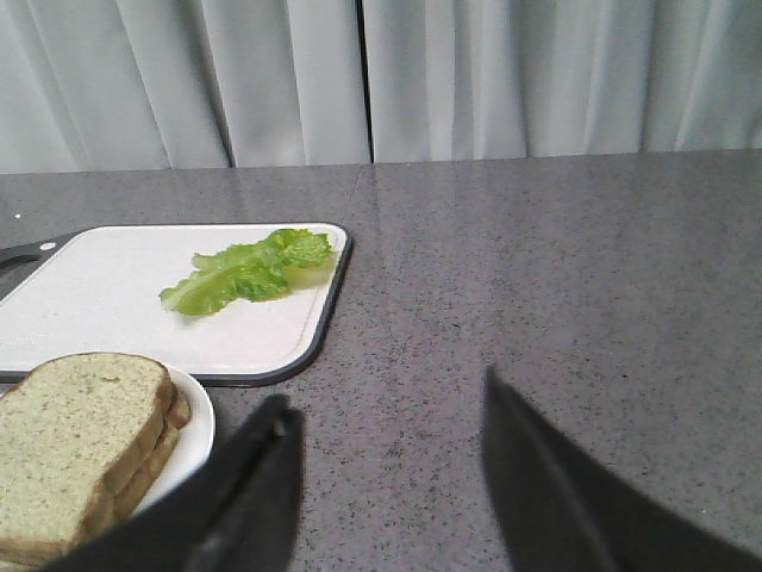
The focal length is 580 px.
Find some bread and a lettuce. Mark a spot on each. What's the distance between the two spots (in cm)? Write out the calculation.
Bread: at (91, 422), depth ≈ 35.0 cm
Lettuce: at (247, 271), depth ≈ 52.3 cm
Gap in the image plane ≈ 10.4 cm
Depth gap = 52.3 - 35.0 = 17.3 cm
Total distance = √(gap in the image plane² + depth gap²) = √(10.4² + 17.3²) = 20.2 cm
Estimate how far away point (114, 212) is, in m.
0.706
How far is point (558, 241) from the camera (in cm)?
56.6
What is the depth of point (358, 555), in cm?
30.5
